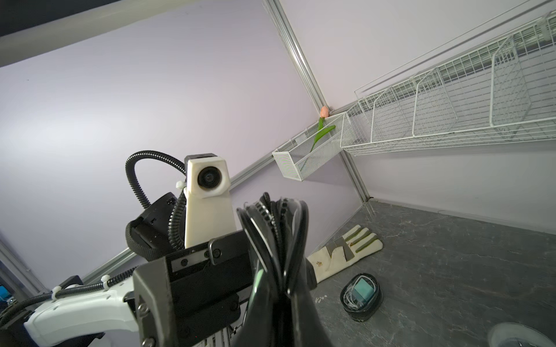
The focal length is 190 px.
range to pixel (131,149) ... 580 mm
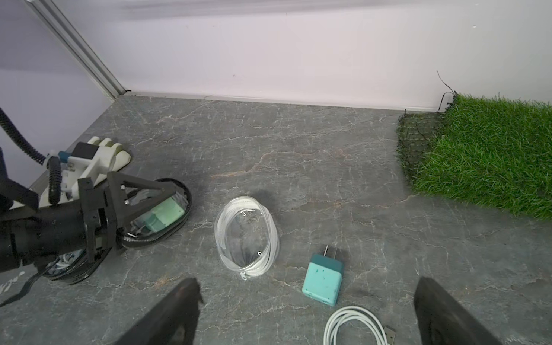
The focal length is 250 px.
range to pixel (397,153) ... 401 mm
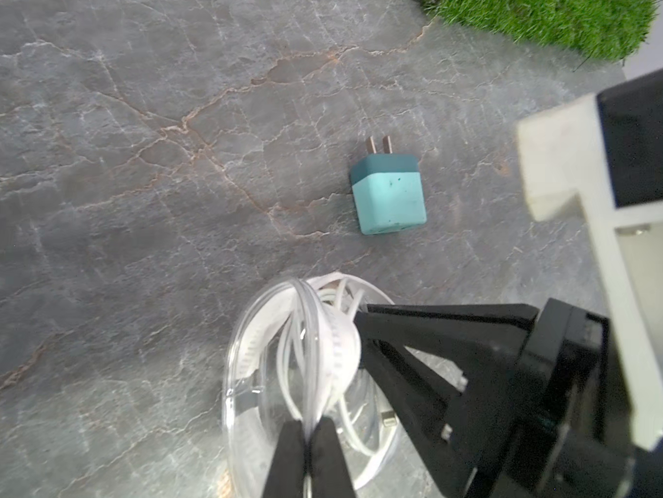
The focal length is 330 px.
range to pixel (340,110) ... 239 mm
